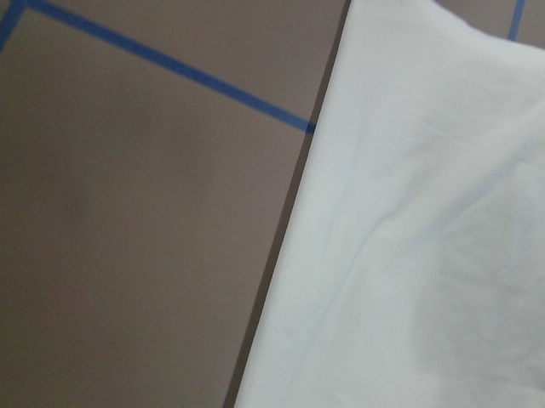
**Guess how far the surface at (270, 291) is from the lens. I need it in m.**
It's about 0.285 meters away.

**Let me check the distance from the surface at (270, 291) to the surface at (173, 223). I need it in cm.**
My estimate is 8.4 centimeters.

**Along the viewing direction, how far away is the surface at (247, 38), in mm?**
About 285 millimeters from the camera.

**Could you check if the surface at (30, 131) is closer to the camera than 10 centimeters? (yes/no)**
No

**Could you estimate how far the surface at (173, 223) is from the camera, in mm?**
It's 268 millimeters away.

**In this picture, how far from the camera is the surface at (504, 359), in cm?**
It's roughly 34.4 centimeters from the lens.

